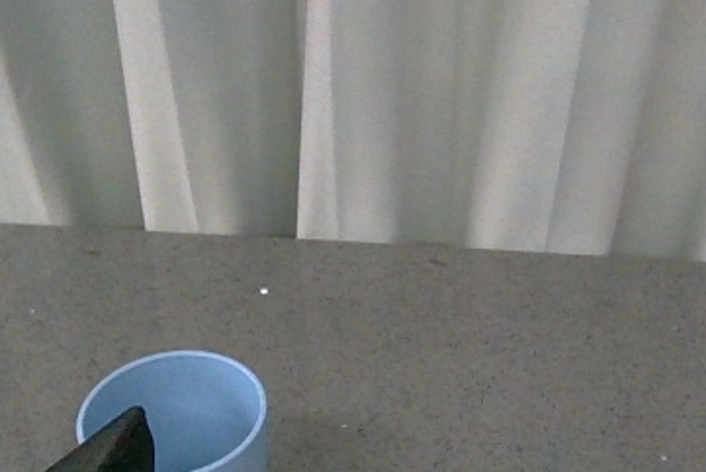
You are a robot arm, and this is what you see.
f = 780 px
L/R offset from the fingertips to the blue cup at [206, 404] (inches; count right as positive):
-4.0
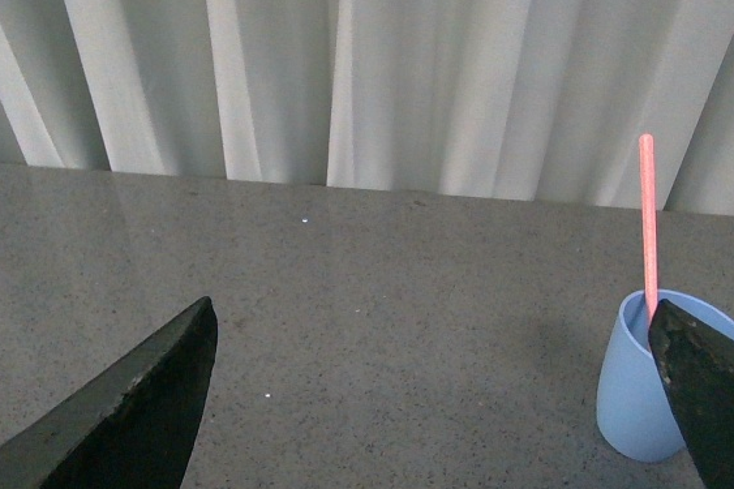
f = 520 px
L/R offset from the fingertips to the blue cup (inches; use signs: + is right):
6.4
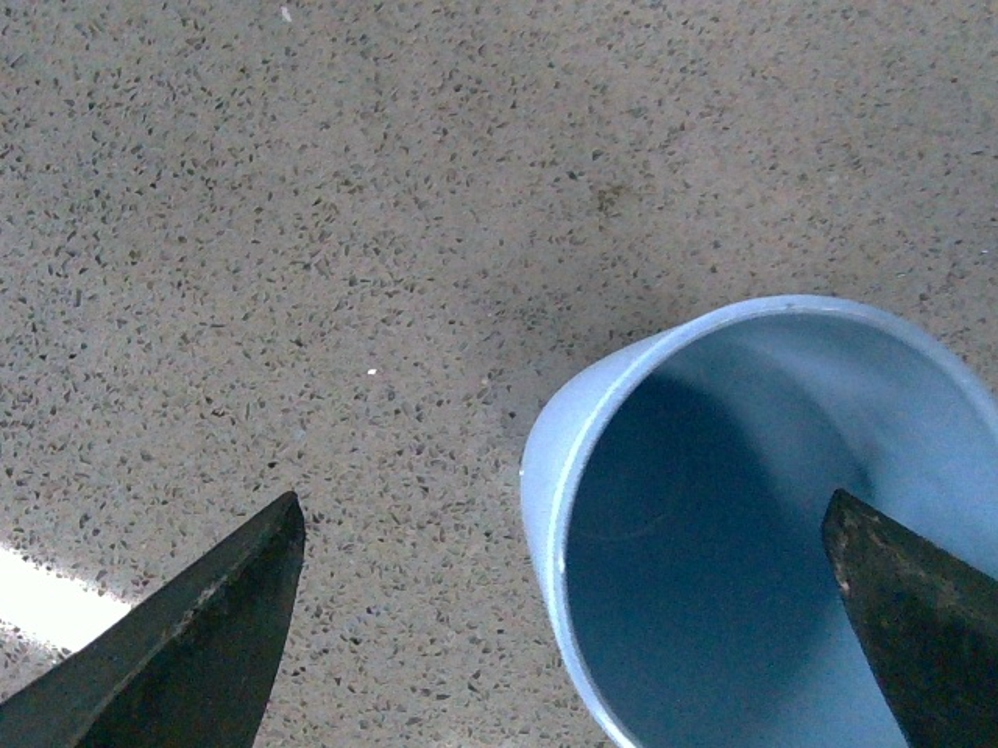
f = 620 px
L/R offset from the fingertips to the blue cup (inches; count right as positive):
2.0
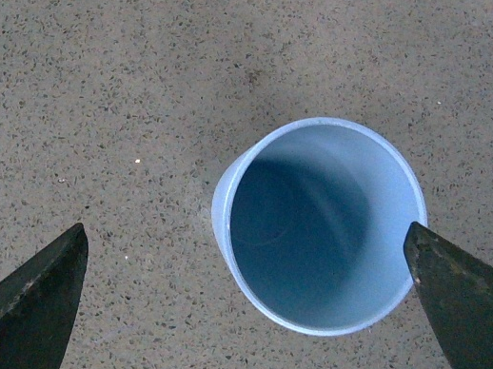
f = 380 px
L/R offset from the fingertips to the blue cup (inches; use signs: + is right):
2.2
